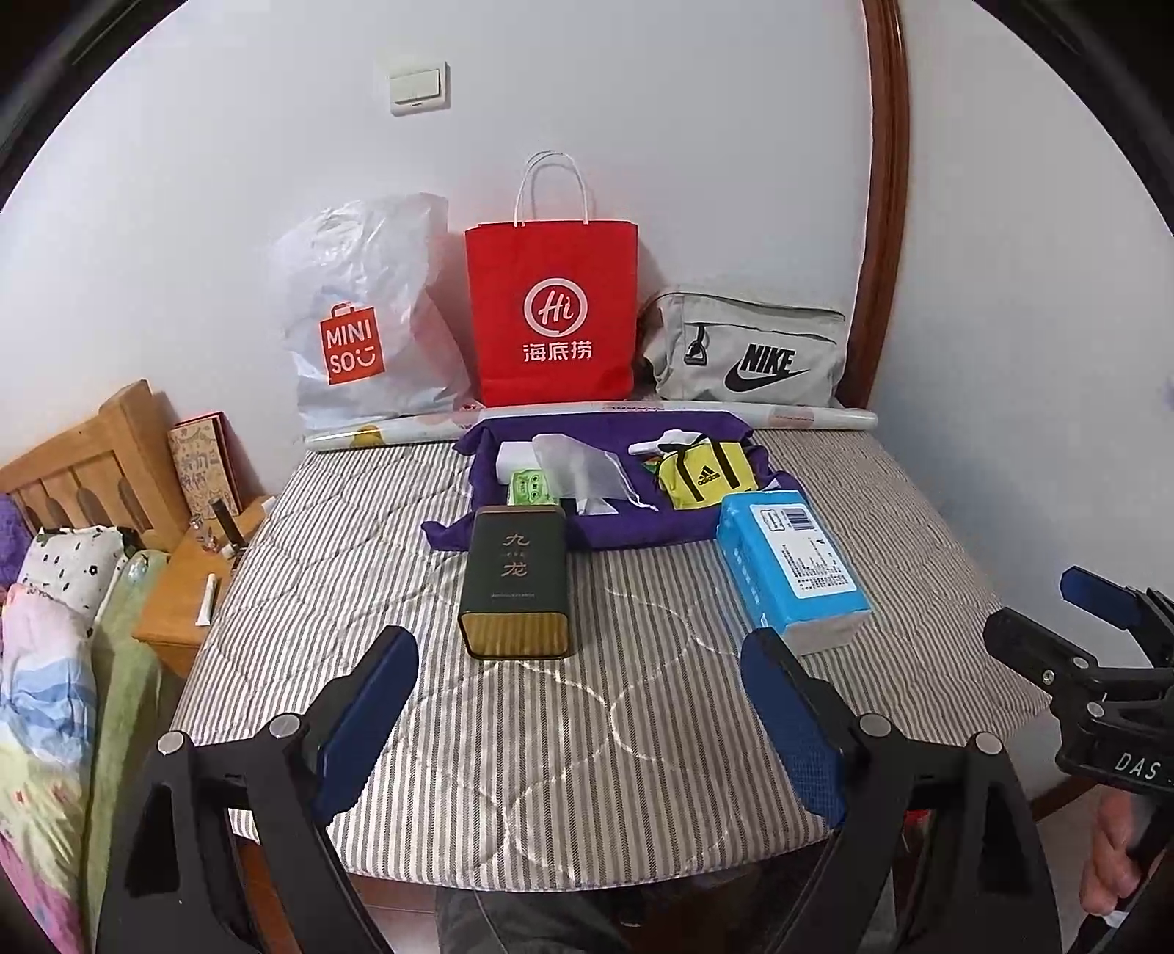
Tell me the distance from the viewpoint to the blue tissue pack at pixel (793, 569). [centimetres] 33.8 centimetres from the camera.
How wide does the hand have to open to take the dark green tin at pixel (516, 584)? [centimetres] About 7.9 centimetres across.
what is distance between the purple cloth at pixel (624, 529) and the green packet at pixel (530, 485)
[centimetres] About 10.8 centimetres apart.
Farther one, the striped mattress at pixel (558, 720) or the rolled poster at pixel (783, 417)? It's the rolled poster.
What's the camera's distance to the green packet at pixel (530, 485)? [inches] Close to 18.1 inches.
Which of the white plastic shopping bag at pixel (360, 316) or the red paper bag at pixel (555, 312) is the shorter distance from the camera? The white plastic shopping bag.
